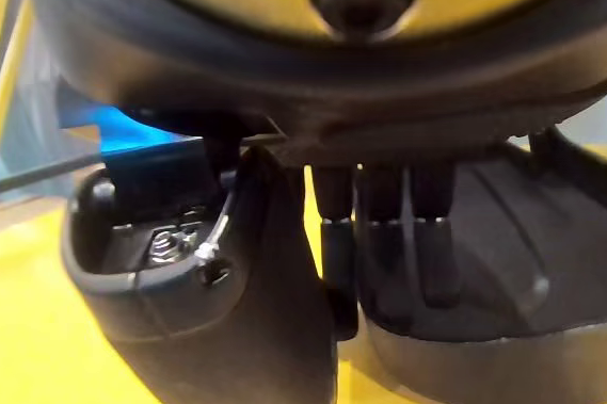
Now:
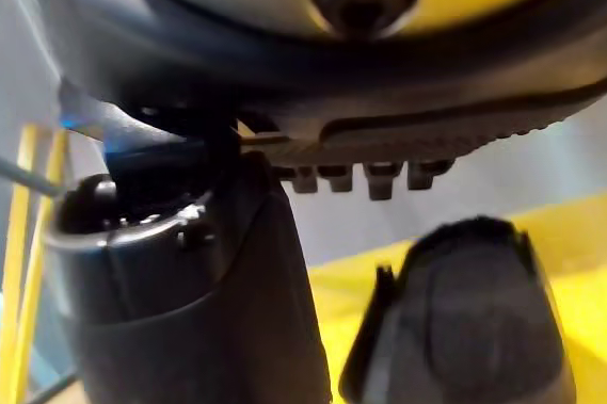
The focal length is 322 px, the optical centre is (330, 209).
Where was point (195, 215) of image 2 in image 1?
moved
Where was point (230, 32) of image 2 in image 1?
on the gripper
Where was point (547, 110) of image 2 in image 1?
on the gripper
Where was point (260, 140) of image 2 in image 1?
on the gripper
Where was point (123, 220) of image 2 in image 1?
on the gripper
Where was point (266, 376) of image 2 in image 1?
on the gripper
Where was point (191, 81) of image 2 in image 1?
on the gripper
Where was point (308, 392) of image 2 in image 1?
on the gripper
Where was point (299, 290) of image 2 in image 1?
on the gripper
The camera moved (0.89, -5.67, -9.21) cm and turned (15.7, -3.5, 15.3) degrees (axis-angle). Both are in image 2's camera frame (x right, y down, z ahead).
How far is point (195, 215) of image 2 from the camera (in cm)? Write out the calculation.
Same point in image 1: it moved, so can't triangulate
Depth ≈ 5.2 cm
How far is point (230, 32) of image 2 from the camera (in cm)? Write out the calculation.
Same point in image 1: it moves with the camera, so can't triangulate
Depth ≈ 4.8 cm
